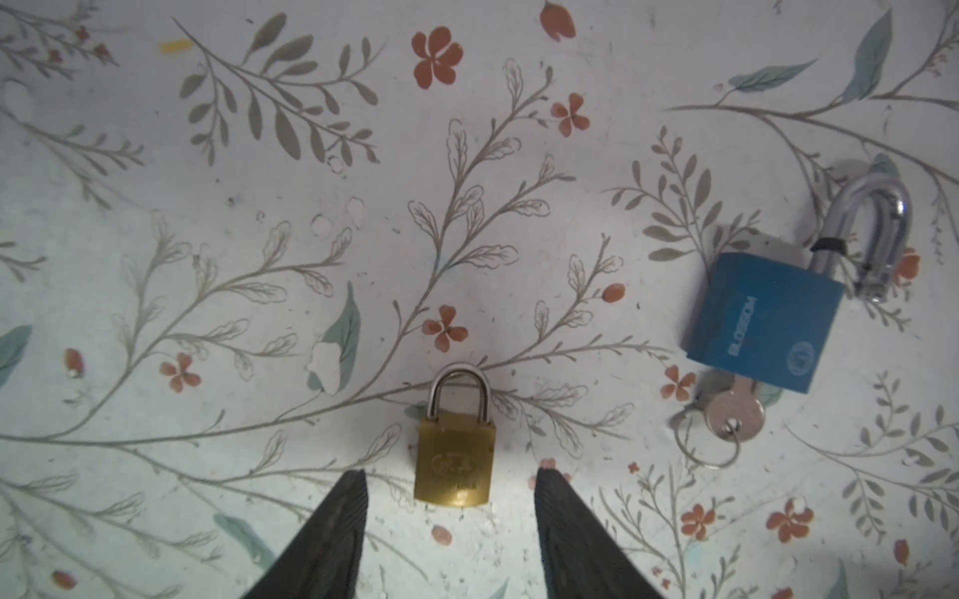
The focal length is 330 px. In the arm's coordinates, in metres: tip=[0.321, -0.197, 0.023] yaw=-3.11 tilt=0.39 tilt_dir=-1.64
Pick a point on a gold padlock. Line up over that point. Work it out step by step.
Gold padlock: pixel (457, 438)
Where the gripper would land: (447, 467)
Offset right in the image ≈ 0.003 m
Offset up in the image ≈ 0.010 m
Image right, in the arm's axes = (cos(yaw), sin(yaw)) = (cos(-3.11), sin(-3.11)) = (-1.000, -0.032)
Image up, in the arm's axes = (-sin(yaw), cos(yaw)) = (0.032, -1.000)
Move = offset right × image right + offset up × image up = 0.003 × (-1.000, -0.032) + 0.010 × (0.032, -1.000) = (-0.003, -0.010) m
Goal = tip + move = (0.321, -0.197) + (-0.003, -0.010) = (0.318, -0.207) m
Distance to move = √((-0.003)² + (-0.010)²) = 0.010 m
Lined up before the move (within 0.02 m)? 0.010 < 0.02, so yes
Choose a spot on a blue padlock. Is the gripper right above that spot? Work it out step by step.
Blue padlock: pixel (770, 306)
Where the gripper would land: (447, 467)
Offset right in the image ≈ 0.099 m
Offset up in the image ≈ 0.047 m
Image right, in the arm's axes = (cos(yaw), sin(yaw)) = (cos(-3.11), sin(-3.11)) = (-1.000, -0.032)
Image up, in the arm's axes = (-sin(yaw), cos(yaw)) = (0.032, -1.000)
Move = offset right × image right + offset up × image up = 0.099 × (-1.000, -0.032) + 0.047 × (0.032, -1.000) = (-0.097, -0.050) m
Goal = tip + move = (0.321, -0.197) + (-0.097, -0.050) = (0.224, -0.247) m
Distance to move = √((-0.097)² + (-0.050)²) = 0.109 m
Lined up (within 0.02 m)? 0.109 ≥ 0.02, so no
